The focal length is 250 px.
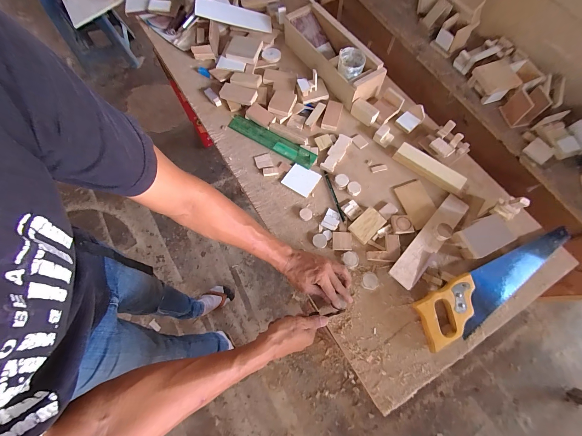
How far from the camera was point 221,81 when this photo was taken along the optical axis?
2.283 ft

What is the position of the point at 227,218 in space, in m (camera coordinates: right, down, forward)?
(-0.106, 0.001, 0.413)

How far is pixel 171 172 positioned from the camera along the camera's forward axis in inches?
13.10

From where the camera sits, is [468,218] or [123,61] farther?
[123,61]

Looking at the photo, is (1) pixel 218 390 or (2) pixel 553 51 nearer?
(1) pixel 218 390

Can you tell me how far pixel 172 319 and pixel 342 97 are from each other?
1.196m

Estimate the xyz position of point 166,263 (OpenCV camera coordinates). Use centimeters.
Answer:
(-65.0, 23.7, 130.2)

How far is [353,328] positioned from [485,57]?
753mm

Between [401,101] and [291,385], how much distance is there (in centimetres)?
120.2

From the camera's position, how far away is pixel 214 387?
35.1cm

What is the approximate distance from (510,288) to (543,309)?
3.447ft

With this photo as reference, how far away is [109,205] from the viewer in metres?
1.400

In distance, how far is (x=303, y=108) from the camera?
66.7 cm

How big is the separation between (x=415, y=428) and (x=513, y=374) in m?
0.522

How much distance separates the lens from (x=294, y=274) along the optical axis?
0.492m

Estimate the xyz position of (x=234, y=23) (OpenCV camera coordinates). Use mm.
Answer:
(-162, -563, 720)

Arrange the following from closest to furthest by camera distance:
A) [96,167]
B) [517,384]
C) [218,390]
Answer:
1. [96,167]
2. [218,390]
3. [517,384]

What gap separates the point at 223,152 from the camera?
64.2 centimetres

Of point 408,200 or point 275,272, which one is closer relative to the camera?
point 408,200

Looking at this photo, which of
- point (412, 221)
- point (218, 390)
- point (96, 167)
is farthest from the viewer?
point (412, 221)

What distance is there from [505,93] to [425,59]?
232 mm

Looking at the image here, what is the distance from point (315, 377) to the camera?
1.143m

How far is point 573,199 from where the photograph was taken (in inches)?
22.10
